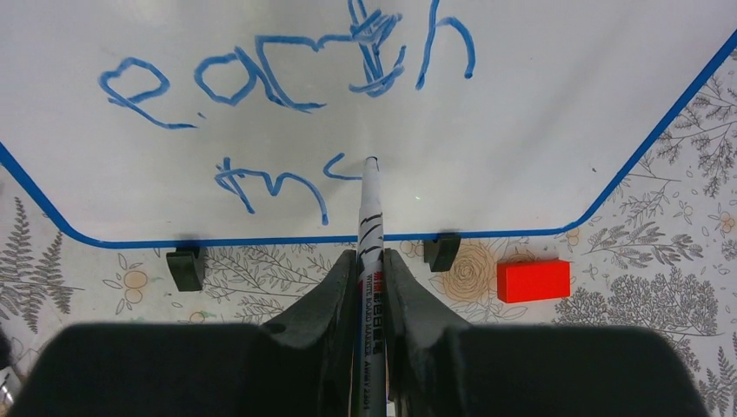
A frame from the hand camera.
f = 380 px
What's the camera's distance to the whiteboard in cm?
15 cm
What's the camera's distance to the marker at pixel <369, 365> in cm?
10 cm
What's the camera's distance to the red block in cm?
26 cm
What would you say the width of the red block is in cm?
3 cm
